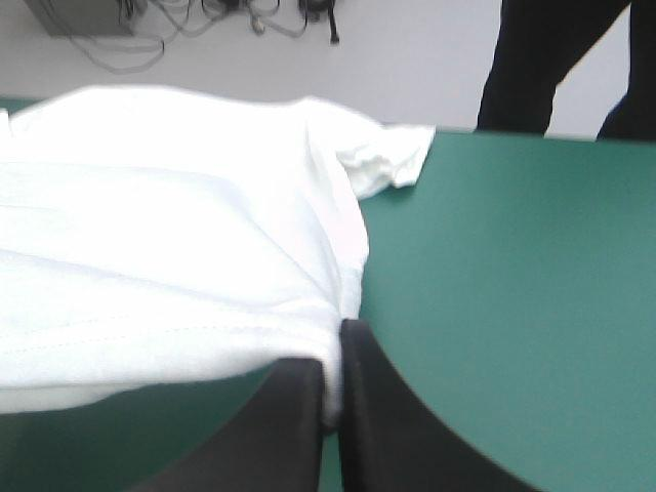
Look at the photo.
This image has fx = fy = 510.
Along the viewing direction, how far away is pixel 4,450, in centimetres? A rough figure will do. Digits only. 38
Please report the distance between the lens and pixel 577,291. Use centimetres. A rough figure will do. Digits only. 40
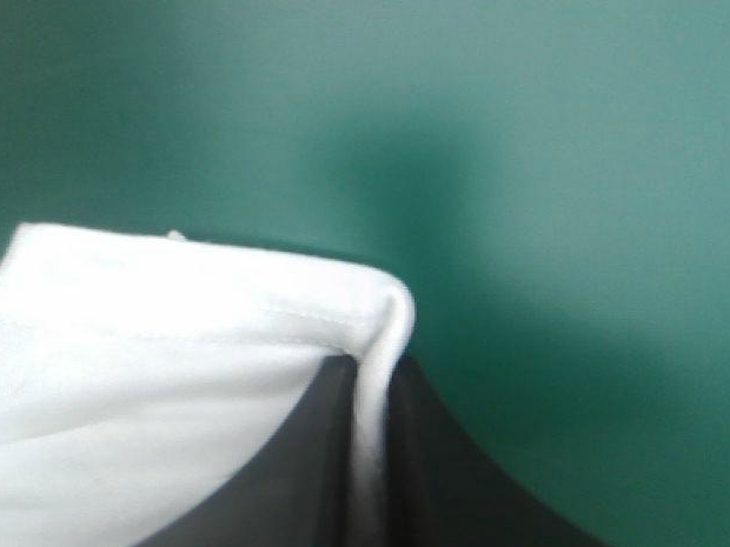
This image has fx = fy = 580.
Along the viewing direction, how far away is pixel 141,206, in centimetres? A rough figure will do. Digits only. 11
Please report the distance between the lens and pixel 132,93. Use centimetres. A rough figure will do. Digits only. 11
